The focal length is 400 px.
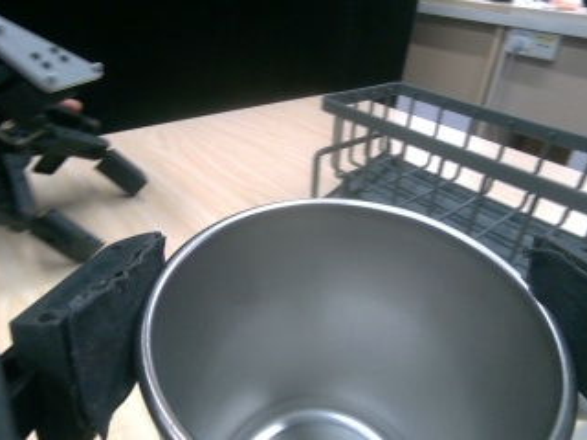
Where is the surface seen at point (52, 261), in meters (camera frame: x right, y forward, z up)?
(-0.168, 0.281, -0.029)

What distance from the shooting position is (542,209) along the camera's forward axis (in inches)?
14.49

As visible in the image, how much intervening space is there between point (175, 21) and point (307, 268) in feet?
3.323

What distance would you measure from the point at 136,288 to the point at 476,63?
1.831 metres

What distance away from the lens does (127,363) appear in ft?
0.231

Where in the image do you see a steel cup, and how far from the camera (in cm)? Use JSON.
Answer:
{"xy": [349, 321], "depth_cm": 11.4}

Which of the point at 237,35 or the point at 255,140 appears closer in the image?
the point at 255,140

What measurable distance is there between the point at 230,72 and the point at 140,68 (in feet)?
0.890

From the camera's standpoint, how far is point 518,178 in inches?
7.54

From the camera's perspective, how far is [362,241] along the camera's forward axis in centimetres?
10.5

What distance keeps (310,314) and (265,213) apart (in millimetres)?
35

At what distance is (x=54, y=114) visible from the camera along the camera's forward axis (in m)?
0.309

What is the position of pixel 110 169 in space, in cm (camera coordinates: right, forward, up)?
(-15.5, 34.3, 4.3)

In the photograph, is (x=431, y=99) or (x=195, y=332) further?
(x=431, y=99)

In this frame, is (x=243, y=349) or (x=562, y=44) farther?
(x=562, y=44)

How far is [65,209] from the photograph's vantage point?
0.337 metres

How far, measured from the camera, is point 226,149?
1.492ft

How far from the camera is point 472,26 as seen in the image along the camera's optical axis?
61.50 inches
